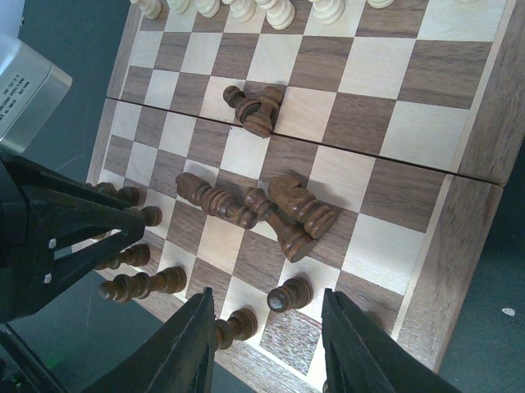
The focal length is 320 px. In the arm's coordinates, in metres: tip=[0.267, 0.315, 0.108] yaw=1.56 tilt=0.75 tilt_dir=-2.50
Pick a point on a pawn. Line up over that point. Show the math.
Pawn: pixel (294, 294)
Going straight down, the gripper lands at: (343, 279)
Offset right in the picture ≈ -0.019 m
Offset up in the picture ≈ -0.006 m
Picture right, in the arm's axes = (cos(yaw), sin(yaw)) = (cos(1.56), sin(1.56)) = (0.011, 1.000)
Picture up, in the arm's axes = (-sin(yaw), cos(yaw)) = (-1.000, 0.011)
Move = offset right × picture right + offset up × picture up = -0.019 × (0.011, 1.000) + (-0.006) × (-1.000, 0.011) = (0.006, -0.019) m
Target = tip + move = (0.267, 0.315) + (0.006, -0.019) = (0.273, 0.296) m
Distance to move = √(0.006² + (-0.019)²) = 0.01992 m
Lined up before the move (within 0.02 m)? 0.01992 < 0.02, so yes
